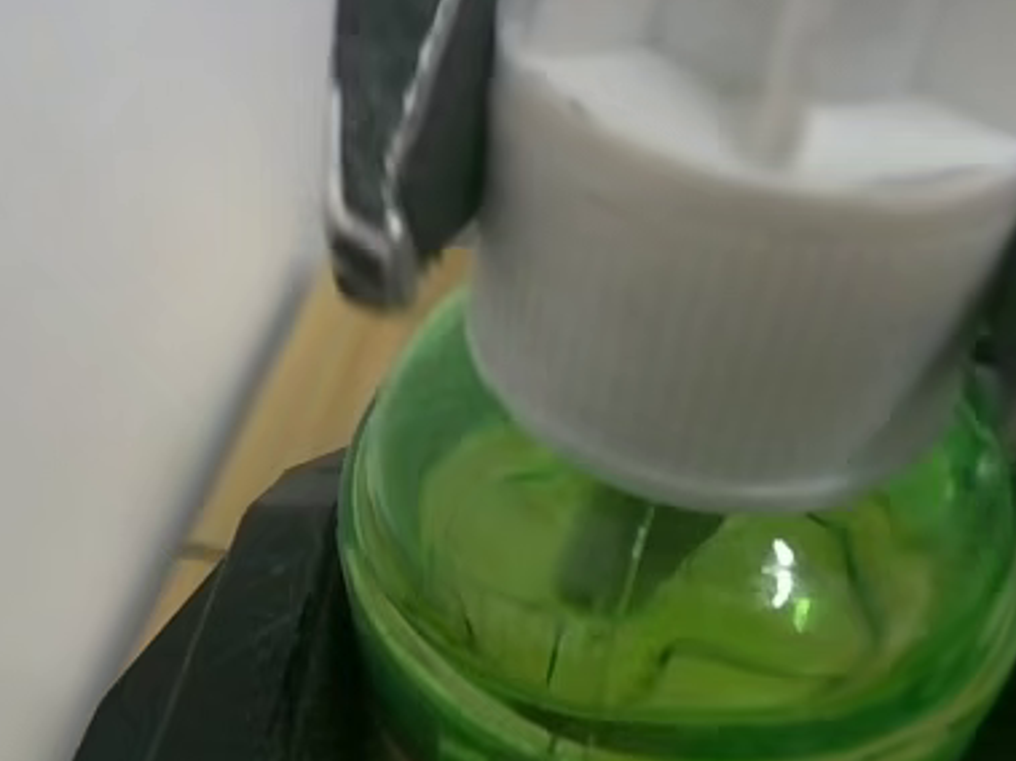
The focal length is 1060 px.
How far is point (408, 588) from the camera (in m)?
0.062
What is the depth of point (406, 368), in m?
0.068
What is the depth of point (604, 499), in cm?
5.8
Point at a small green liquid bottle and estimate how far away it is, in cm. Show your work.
Location: (668, 724)
Opposite edges: (349, 589), (983, 716)
Apparent size = sqrt((983 - 349)^2 + (716 - 589)^2) = 647 px
Actual size ≈ 3.9 cm
Depth = focal length * actual size / apparent size = 1060 * 3.9 / 647 = 6.4 cm
